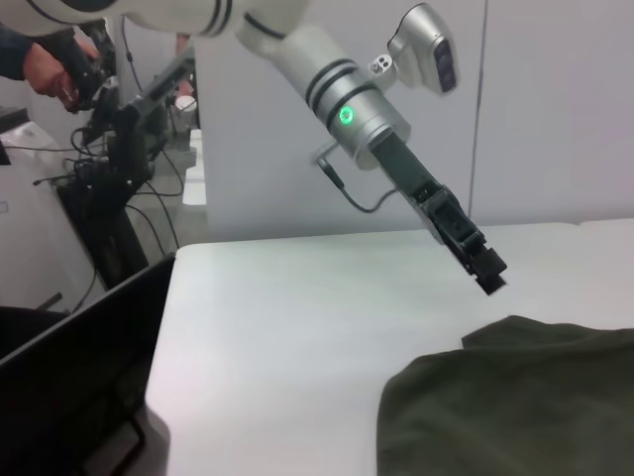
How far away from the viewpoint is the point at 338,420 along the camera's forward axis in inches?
18.25

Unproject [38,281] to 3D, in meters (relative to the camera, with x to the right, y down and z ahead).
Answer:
(-0.838, 0.123, 1.782)

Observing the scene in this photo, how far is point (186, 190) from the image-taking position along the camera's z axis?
145.8cm

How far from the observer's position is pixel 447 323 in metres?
0.616

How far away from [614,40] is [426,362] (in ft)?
1.994

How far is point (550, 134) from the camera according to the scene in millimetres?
893

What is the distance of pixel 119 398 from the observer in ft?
2.450

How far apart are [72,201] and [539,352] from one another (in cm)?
155.2

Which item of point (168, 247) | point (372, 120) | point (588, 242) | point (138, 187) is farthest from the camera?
point (168, 247)

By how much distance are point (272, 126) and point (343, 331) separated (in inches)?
14.10

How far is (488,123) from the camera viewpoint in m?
0.875

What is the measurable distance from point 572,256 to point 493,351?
31.1cm

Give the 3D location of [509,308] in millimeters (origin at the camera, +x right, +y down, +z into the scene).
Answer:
(200, 74, 645)

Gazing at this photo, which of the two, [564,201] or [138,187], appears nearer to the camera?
[564,201]

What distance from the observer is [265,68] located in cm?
81.0

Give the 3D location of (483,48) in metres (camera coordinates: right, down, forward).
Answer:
(0.222, -0.263, 0.833)

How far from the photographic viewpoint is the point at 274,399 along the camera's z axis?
492 millimetres

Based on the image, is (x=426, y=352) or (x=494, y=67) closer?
(x=426, y=352)

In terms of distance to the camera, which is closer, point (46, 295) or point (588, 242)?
point (588, 242)

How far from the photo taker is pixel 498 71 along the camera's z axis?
84.8 centimetres

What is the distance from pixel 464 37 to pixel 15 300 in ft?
4.878

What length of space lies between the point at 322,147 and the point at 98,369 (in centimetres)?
41.5

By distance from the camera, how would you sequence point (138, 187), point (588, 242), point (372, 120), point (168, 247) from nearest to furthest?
point (372, 120), point (588, 242), point (138, 187), point (168, 247)
